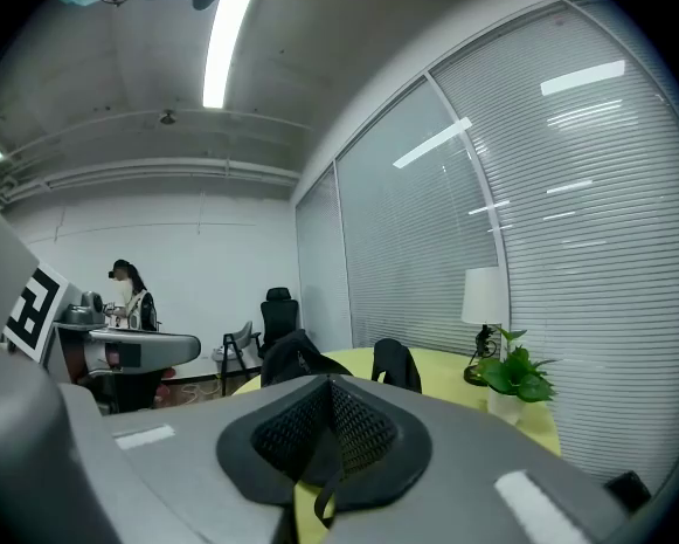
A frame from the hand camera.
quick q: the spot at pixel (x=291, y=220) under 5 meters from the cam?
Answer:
Yep.
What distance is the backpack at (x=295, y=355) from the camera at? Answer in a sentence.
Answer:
The estimated depth of the backpack at (x=295, y=355) from the camera is 0.34 meters.
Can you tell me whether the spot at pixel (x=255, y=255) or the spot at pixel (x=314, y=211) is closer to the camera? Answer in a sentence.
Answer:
The spot at pixel (x=255, y=255) and the spot at pixel (x=314, y=211) differ in depth, and the closer of them is the spot at pixel (x=314, y=211).
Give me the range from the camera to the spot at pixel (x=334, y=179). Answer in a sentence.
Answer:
Along the camera's viewing axis, the spot at pixel (x=334, y=179) is 1.68 meters out.
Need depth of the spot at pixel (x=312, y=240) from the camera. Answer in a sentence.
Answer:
The spot at pixel (x=312, y=240) is at a depth of 2.09 meters.
